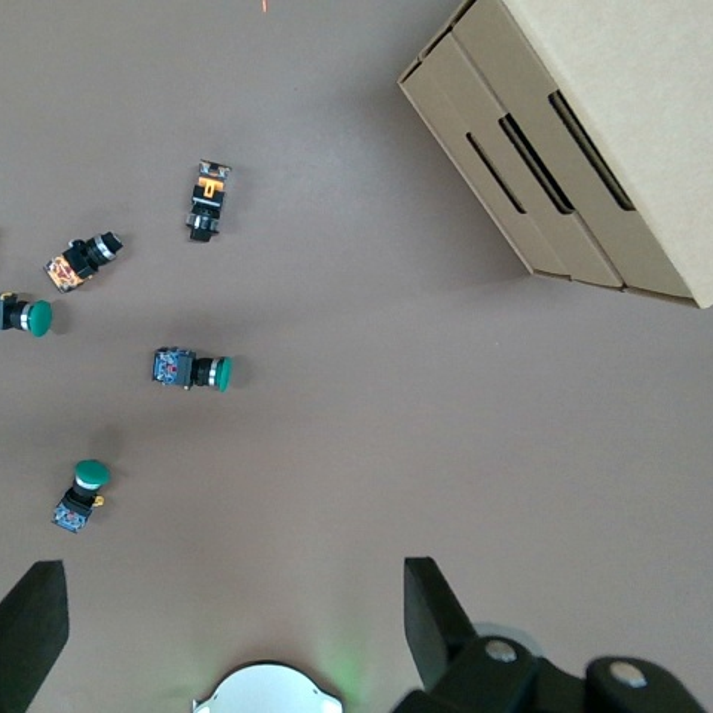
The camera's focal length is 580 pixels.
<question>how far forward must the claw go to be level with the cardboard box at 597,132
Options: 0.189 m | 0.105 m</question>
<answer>0.189 m</answer>
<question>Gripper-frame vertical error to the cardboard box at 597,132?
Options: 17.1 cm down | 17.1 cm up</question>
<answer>17.1 cm up</answer>
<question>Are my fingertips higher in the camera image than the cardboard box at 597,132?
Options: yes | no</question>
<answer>no</answer>
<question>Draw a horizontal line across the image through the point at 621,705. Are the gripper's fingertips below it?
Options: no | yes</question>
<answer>no</answer>
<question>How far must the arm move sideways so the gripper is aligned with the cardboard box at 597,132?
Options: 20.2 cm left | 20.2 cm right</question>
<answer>20.2 cm right</answer>
